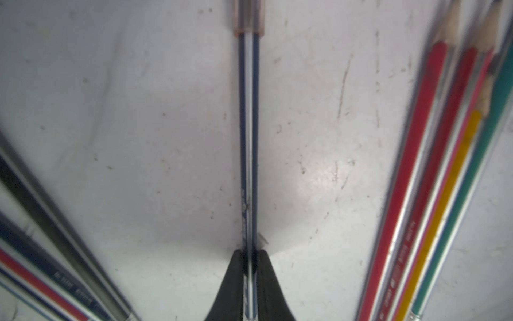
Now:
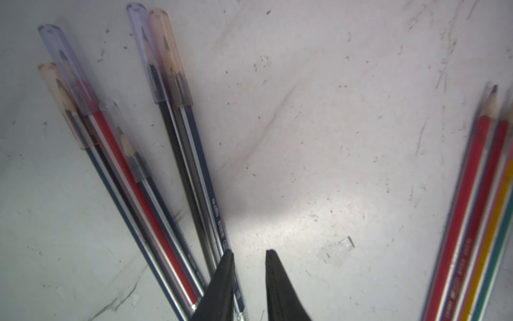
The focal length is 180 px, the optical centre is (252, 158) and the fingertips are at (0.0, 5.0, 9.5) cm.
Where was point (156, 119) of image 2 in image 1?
out of view
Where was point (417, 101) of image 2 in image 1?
[333, 28]
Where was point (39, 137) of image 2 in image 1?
out of view
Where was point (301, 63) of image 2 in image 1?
out of view
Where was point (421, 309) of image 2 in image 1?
[357, 299]
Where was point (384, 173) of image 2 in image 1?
[295, 147]
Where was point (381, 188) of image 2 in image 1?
[293, 169]
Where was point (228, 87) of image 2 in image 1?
[15, 31]
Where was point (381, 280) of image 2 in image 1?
[307, 275]
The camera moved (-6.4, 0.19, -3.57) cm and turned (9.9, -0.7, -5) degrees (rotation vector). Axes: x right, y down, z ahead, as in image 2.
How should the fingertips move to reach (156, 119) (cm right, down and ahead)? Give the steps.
Match in image 1: out of view, so can't triangulate
Depth: about 10.9 cm
Right of the camera: about -5.8 cm
Down from the camera: about -2.2 cm
From the fingertips = (right, down, depth) - fingertips = (-5.8, -2.2, 10.9) - (0.0, 5.0, 9.5) = (-5.8, -7.2, 1.4) cm
Between the fingers? no
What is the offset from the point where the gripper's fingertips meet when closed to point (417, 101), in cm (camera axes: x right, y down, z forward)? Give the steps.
Match in image 1: (333, 28)
Lens distortion: small
Corrected for the turn = (333, 28) rotated by (-9.9, 0.7, 5) degrees = (336, 77)
Disparity in x = 336 - 417 = -81 px
Pixels from centre = 336 - 252 = 84 px
Depth = (focal length * move right - pixels from centre * move ahead) / disparity = (180 * (-6.4) - 84 * (-3.57)) / (-81) = (-1152 - (-299.88)) / (-81) = -852.12 / (-81) = 10.5 cm
Right of the camera: about 9.6 cm
Down from the camera: about -3.1 cm
From the fingertips = (right, down, depth) - fingertips = (9.6, -3.1, 10.5) - (0.0, 5.0, 9.5) = (9.6, -8.1, 1.0) cm
Between the fingers? no
